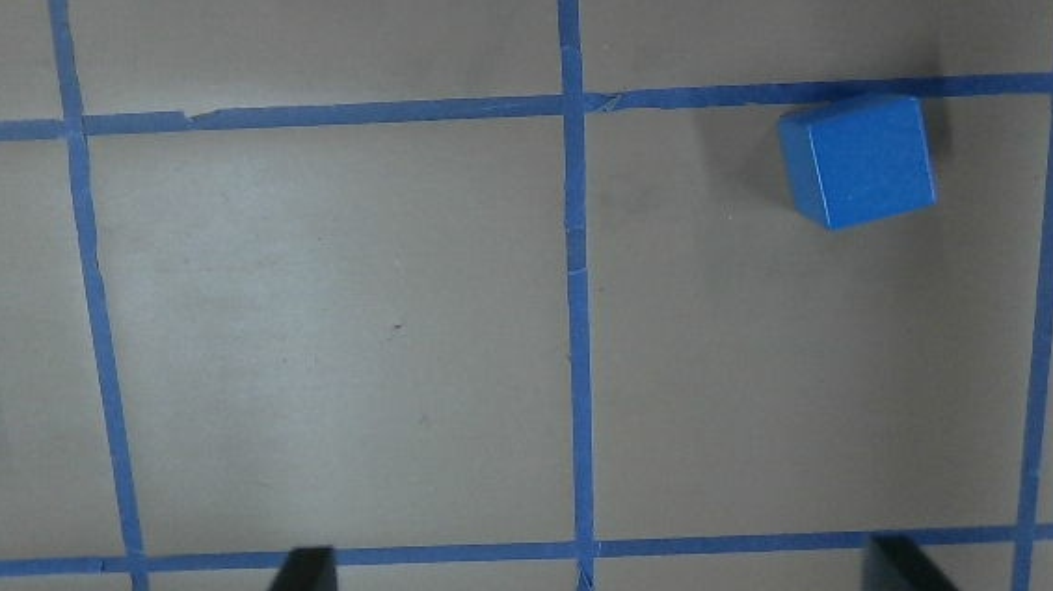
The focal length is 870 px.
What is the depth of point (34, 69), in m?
0.419
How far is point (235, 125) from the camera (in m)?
0.423
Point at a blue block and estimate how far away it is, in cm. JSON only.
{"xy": [854, 155], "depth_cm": 37.2}
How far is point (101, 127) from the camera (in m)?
0.424
